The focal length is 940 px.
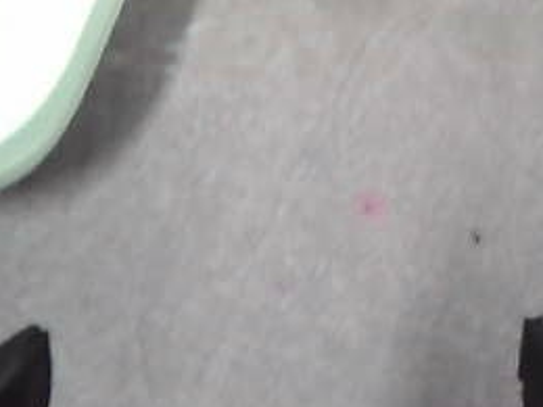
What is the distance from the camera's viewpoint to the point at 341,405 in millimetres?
295

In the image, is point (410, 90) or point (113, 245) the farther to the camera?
point (410, 90)

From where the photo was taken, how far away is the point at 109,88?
13.74 inches

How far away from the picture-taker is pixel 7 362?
0.365 ft

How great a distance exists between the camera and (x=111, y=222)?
32.4 cm

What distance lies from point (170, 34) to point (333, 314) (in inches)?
5.04

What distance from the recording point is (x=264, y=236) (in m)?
0.321

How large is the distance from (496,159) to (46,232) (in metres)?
0.158

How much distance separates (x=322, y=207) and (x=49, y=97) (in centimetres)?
10.0

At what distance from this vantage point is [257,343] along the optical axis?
0.304m

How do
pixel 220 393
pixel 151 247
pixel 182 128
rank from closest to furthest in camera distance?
pixel 220 393
pixel 151 247
pixel 182 128

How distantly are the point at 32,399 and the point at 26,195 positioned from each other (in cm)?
22.2

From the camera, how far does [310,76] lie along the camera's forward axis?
350 millimetres

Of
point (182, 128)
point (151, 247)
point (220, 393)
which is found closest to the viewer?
point (220, 393)

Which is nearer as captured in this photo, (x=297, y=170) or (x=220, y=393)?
(x=220, y=393)

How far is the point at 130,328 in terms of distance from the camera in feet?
1.008

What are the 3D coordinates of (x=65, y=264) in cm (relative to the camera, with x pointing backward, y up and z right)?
(-31.8, -2.0, -6.9)

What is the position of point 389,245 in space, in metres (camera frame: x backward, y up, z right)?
(-0.318, -0.014, 0.040)

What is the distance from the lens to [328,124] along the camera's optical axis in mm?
340

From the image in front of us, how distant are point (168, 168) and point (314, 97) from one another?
6.0 centimetres

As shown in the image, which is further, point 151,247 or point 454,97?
point 454,97

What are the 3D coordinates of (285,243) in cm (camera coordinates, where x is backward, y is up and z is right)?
(-31.9, -1.3, 0.5)

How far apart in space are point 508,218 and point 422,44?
0.253ft
